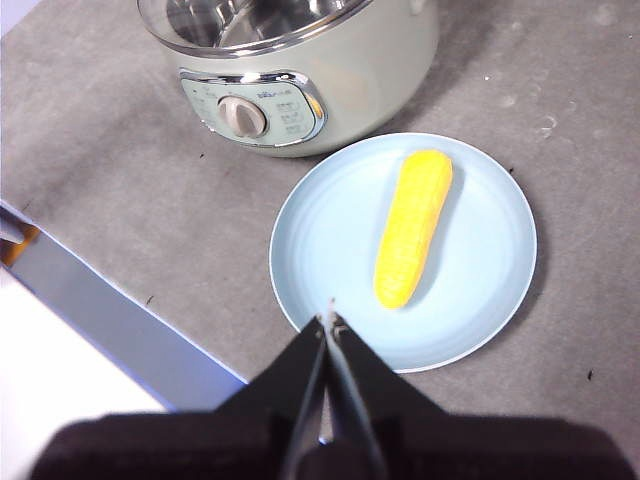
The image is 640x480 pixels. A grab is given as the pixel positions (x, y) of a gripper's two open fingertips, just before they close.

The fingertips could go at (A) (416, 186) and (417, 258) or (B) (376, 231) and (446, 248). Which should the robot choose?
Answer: B

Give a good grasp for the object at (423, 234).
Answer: [[377, 229], [449, 239]]

